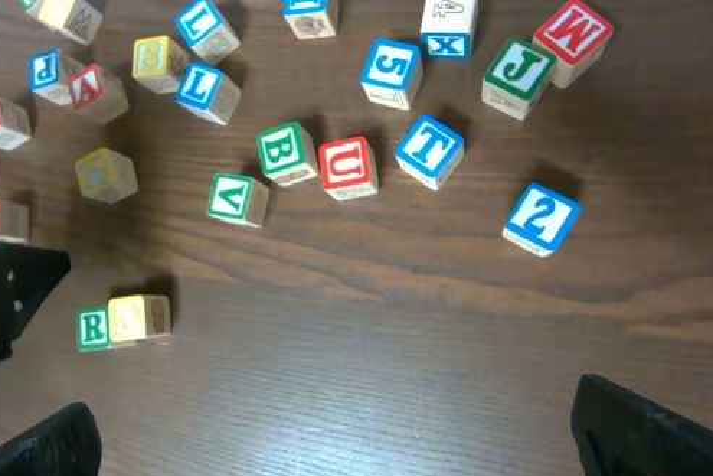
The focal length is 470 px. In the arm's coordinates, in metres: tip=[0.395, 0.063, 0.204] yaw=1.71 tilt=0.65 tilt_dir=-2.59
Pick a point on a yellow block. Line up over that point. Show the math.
Yellow block: at (149, 56)
Spot straight below the gripper: (416, 364)
Gap right in the picture ≈ -0.186 m
Gap up in the picture ≈ 0.219 m
Picture right, in the arm's axes = (cos(yaw), sin(yaw)) = (cos(1.71), sin(1.71)) = (-0.139, 0.990)
Picture up, in the arm's axes = (-sin(yaw), cos(yaw)) = (-0.990, -0.139)
Move = gap right × picture right + gap up × picture up = -0.186 × (-0.139, 0.990) + 0.219 × (-0.990, -0.139) = (-0.191, -0.215) m
Goal = tip + move = (0.395, 0.063) + (-0.191, -0.215) = (0.204, -0.152) m
Length of the move = √((-0.191)² + (-0.215)²) = 0.288 m
Already lined up (within 0.02 m)? 0.288 ≥ 0.02, so no
